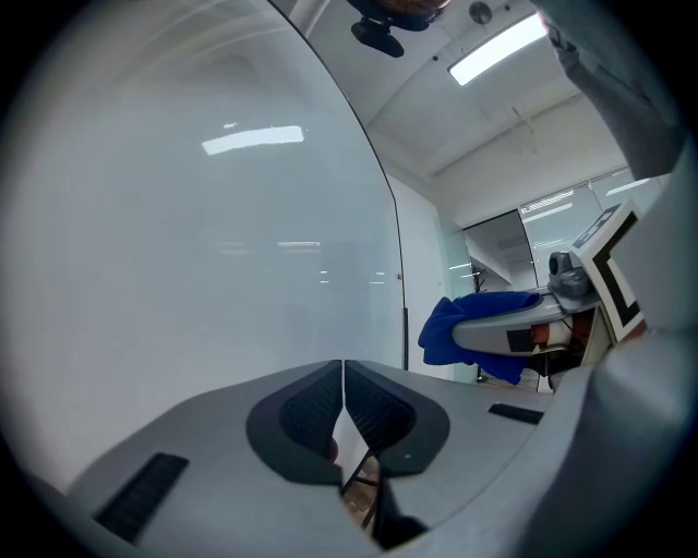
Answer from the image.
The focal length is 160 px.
What's the front-to-back distance from pixel (480, 347) to pixel (446, 145), relative to the camera?
approximately 1.72 m
Okay, how far behind pixel (424, 247) does pixel (454, 228) sit?
approximately 0.62 m
Quick one: how much further out is pixel (468, 201) than pixel (429, 263)?
approximately 0.62 m
What's the depth of pixel (408, 262) in this frame?
approximately 1.32 m
Taking depth into account, what's the distance between pixel (468, 201) and pixel (424, 247)?
approximately 1.62 m
What's the 3D distance pixel (454, 228) to pixel (429, 263)?
approximately 1.17 m
